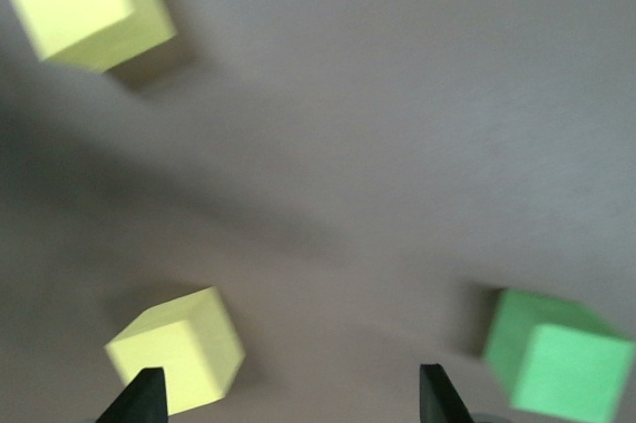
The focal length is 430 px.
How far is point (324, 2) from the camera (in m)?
0.287
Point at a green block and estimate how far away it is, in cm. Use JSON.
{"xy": [560, 362], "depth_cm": 26.6}
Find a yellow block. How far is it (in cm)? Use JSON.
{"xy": [184, 335], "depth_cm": 27.3}
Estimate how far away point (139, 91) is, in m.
0.309
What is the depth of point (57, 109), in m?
0.316
